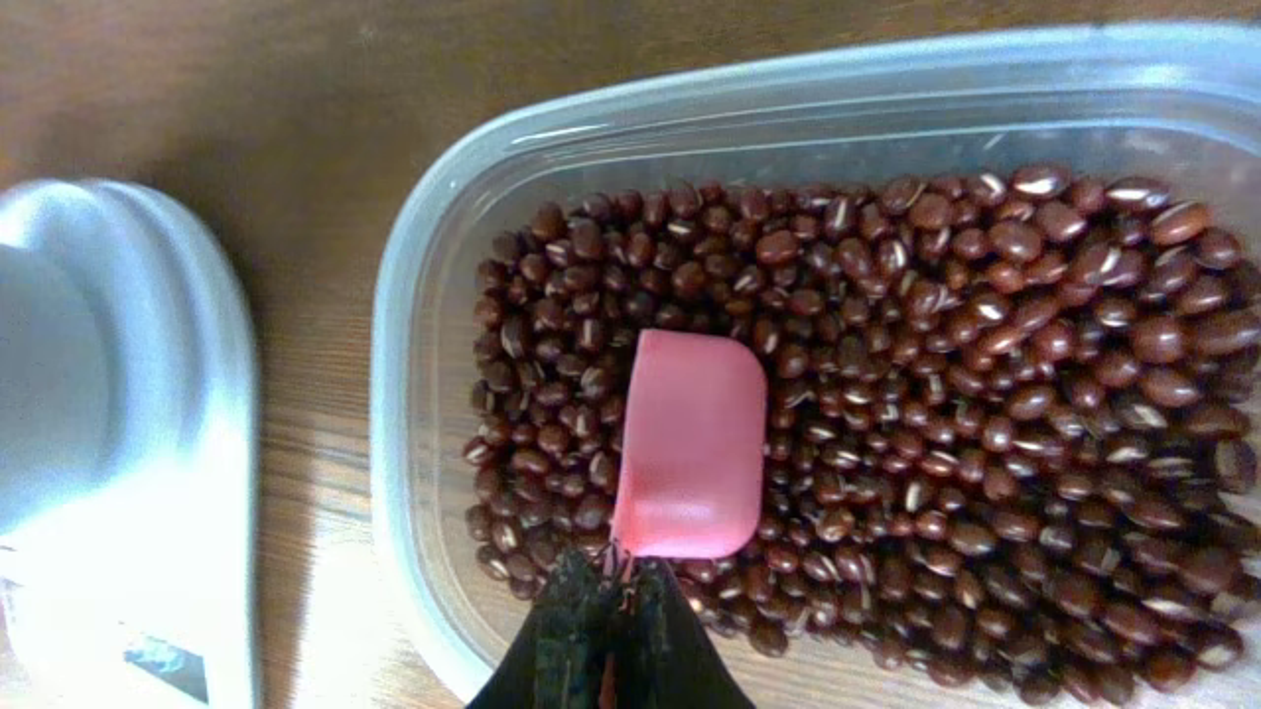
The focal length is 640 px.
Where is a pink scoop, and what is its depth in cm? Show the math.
Pixel: (716, 479)
Opposite edges: (623, 440), (762, 456)
Size in the image = sqrt((762 - 623)^2 + (456 - 440)^2) = 140 px
Real size: about 2.6 cm
Distance = focal length * real size / size in the image = 640 * 2.6 / 140 = 11.9 cm
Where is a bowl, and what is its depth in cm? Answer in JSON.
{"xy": [1118, 99], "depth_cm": 8.2}
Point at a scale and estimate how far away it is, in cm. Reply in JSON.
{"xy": [129, 544], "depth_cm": 24.9}
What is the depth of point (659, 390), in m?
0.113
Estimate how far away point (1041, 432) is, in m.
0.111
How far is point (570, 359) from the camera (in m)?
0.136
